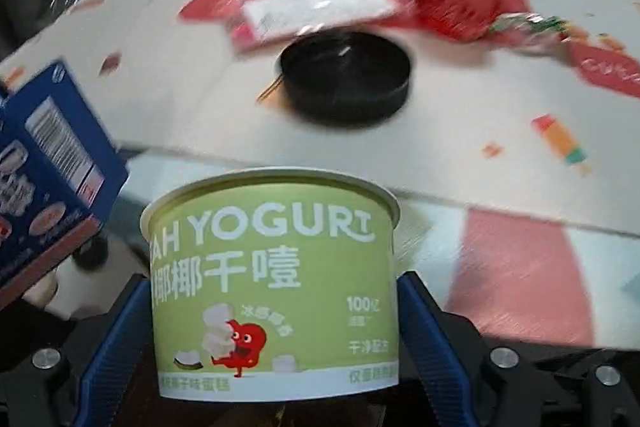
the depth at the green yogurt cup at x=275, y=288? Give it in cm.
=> Roughly 8.2cm from the viewpoint.
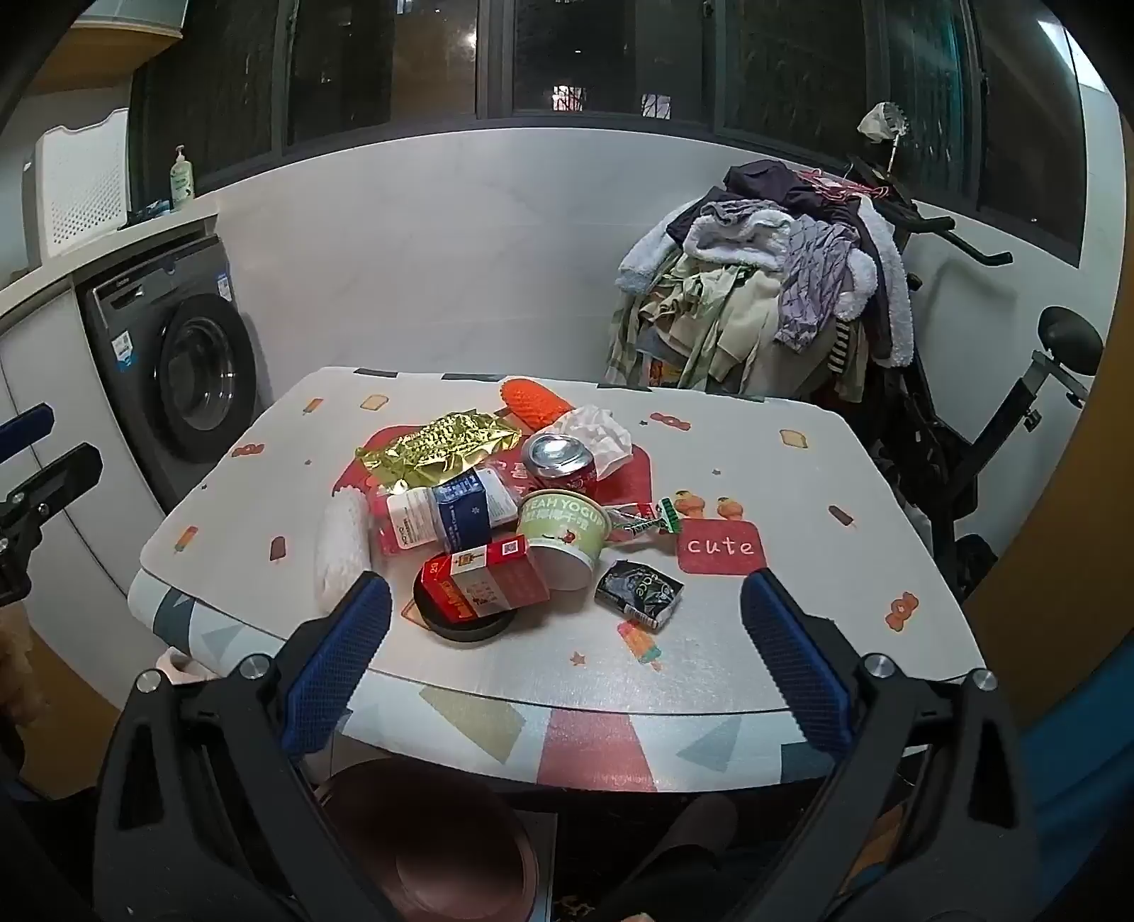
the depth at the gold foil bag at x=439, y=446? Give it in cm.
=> Roughly 35.6cm from the viewpoint.
